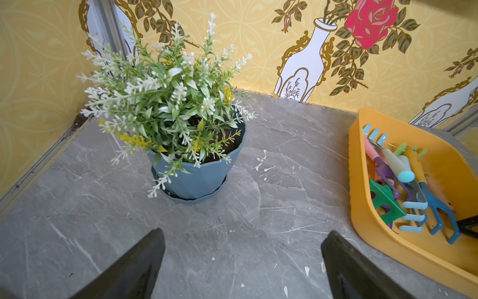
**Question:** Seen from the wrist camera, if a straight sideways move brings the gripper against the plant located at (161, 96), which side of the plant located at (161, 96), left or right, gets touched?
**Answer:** Right

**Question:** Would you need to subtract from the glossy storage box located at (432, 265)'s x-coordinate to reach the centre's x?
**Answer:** Yes

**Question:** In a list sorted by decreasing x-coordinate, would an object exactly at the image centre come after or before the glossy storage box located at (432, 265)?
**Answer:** After

